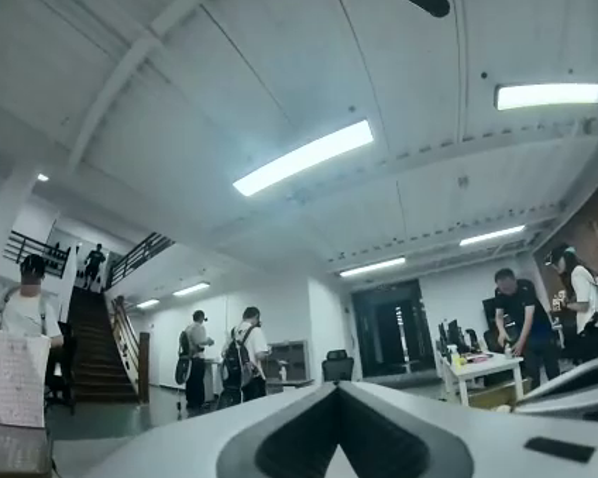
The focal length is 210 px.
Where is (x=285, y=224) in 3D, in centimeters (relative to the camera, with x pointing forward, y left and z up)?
(300.6, 18.9, 19.9)

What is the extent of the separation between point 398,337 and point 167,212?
202.96 inches

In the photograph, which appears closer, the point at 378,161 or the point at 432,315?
the point at 378,161

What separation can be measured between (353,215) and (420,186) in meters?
0.955

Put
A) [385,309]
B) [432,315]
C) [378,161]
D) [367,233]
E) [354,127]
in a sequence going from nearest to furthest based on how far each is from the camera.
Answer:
[354,127] → [378,161] → [367,233] → [432,315] → [385,309]

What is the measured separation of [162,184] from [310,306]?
2626 millimetres

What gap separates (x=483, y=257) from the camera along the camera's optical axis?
12.026ft

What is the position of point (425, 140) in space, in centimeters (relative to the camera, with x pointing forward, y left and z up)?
(179.3, -118.4, 101.0)

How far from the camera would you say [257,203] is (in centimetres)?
262.4

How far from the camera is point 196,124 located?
5.548 ft

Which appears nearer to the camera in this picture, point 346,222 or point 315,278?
point 346,222

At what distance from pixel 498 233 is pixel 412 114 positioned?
2.637 metres

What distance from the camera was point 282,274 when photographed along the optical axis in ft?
12.172

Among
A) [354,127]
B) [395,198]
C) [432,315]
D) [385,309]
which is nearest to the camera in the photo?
[354,127]

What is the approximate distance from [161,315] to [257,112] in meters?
5.180

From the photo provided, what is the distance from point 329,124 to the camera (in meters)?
1.743

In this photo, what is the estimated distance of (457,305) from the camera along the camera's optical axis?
3.748m

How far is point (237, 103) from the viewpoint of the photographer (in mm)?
1567

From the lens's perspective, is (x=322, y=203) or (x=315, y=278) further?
(x=315, y=278)

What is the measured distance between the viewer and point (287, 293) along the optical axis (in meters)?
3.503

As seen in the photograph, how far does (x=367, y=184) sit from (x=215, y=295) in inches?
142.90

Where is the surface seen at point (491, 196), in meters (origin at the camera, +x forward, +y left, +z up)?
(2.354, -2.738, 0.732)

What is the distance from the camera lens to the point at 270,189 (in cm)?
242.5
